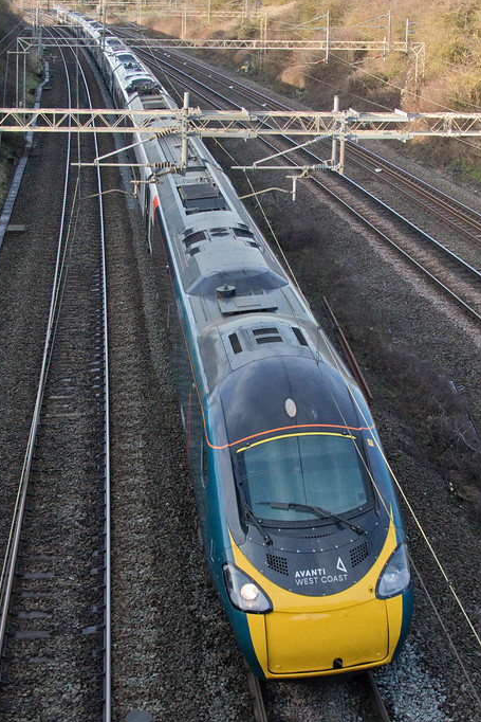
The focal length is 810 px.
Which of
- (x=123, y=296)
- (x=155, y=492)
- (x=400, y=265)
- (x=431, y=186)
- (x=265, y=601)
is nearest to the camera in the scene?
(x=265, y=601)

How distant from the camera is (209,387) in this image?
9650 mm

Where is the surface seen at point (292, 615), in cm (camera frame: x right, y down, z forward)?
(49, 238, 748)

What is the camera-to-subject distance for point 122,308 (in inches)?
719

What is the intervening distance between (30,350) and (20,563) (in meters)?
6.74

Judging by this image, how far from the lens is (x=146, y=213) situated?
20387 mm

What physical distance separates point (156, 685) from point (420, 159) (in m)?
30.9

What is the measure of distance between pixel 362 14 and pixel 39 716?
2229 inches

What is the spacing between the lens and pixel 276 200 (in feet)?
93.4

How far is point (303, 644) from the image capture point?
24.4 feet

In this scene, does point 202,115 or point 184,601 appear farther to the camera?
point 202,115

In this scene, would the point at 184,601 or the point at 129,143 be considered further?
the point at 129,143

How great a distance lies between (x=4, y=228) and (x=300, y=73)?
33140mm

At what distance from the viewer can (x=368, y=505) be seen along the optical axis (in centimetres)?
829

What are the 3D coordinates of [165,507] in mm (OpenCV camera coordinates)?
(-1047, 2043, 11181)

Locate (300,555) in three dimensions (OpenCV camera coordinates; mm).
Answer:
(588, 1892, 7803)

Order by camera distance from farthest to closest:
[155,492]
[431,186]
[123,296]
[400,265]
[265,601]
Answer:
[431,186] → [400,265] → [123,296] → [155,492] → [265,601]

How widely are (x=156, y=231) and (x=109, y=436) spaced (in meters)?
5.92

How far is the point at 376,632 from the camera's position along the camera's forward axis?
7570 millimetres

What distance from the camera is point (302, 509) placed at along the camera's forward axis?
816 cm

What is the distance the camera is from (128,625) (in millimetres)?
9036

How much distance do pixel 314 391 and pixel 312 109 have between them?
1541 inches

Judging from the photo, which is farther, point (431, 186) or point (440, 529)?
point (431, 186)
